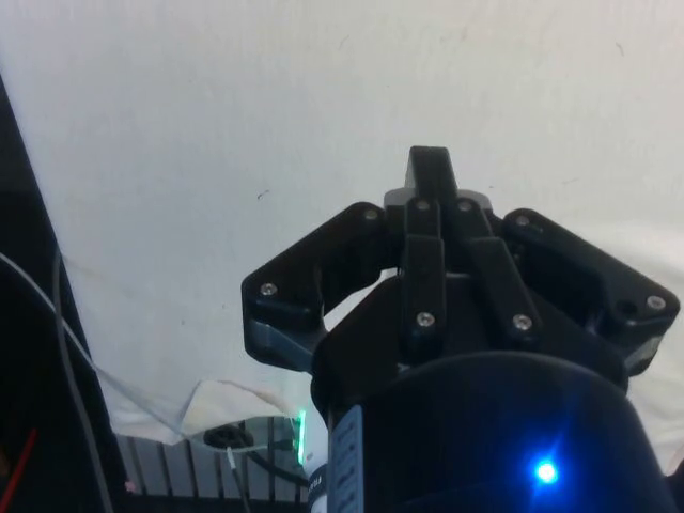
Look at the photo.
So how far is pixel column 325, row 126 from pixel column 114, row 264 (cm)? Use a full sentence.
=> The distance from pixel column 325, row 126 to pixel column 114, row 264 is 29.9 cm.
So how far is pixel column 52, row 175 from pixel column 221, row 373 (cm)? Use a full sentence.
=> The distance from pixel column 52, row 175 to pixel column 221, row 373 is 33.0 cm.
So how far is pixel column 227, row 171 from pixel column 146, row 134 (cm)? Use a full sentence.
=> The distance from pixel column 227, row 171 to pixel column 146, row 134 is 8.1 cm.
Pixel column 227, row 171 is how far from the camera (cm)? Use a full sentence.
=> Seen from the camera, pixel column 227, row 171 lies at a depth of 64.3 cm.
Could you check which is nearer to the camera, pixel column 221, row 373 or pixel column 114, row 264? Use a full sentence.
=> In this photo, of pixel column 221, row 373 and pixel column 114, row 264, the one closer to the camera is pixel column 114, row 264.
